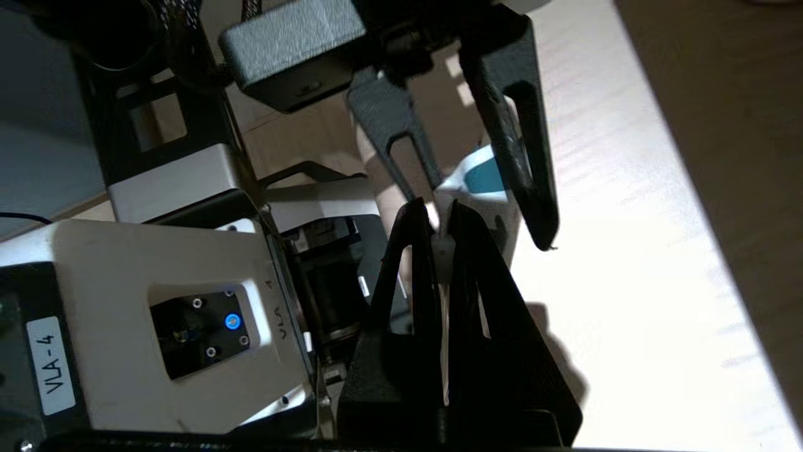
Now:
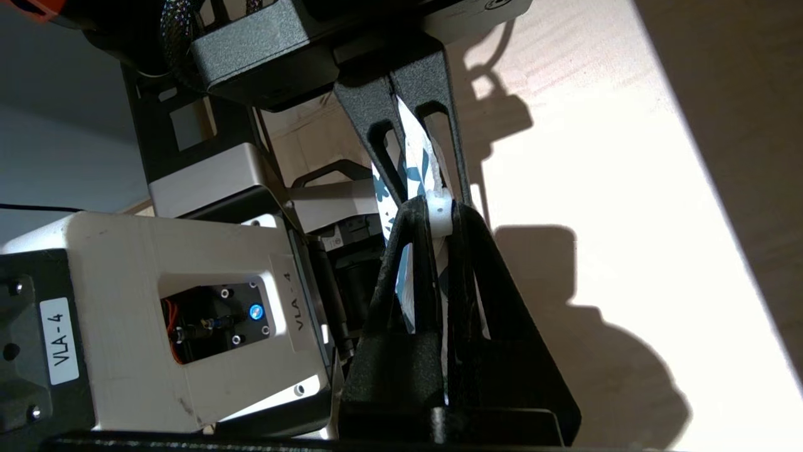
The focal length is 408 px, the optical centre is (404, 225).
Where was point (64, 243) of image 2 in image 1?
[50, 256]
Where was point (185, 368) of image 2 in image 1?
[181, 387]
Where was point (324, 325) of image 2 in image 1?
[306, 333]
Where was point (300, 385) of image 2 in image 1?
[284, 396]
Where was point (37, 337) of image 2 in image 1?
[26, 362]
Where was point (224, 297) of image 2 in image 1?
[197, 307]
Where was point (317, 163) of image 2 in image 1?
[277, 164]
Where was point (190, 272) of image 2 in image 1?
[178, 282]
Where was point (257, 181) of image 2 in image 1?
[233, 184]
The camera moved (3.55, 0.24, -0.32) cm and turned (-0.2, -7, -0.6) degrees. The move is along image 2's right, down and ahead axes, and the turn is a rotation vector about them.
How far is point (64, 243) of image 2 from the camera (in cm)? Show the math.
Match in image 1: (50, 256)
Lens distortion: small
Without the rotation = (50, 256) rotated by (0.2, 7, 0.6) degrees = (129, 249)
Parallax in x = 129 − 64 = 65 px
Pixels from centre = 129 − 404 = -275 px
Depth = (focal length × move right − pixels from centre × move ahead) ÷ parallax = (408 × 3.55 − (-275) × (-0.32)) ÷ 65 = (1448.4 − 88) ÷ 65 = 1360.4 ÷ 65 = 20.9 cm
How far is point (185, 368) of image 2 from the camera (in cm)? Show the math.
Match in image 1: (181, 387)
Lens distortion: small
Without the rotation = (181, 387) rotated by (0.2, 7, 0.6) degrees = (241, 374)
Parallax in x = 241 − 185 = 56 px
Pixels from centre = 241 − 404 = -163 px
Depth = (focal length × move right − pixels from centre × move ahead) ÷ parallax = (408 × 3.55 − (-163) × (-0.32)) ÷ 56 = (1448.4 − 52.16) ÷ 56 = 1396.24 ÷ 56 = 24.9 cm
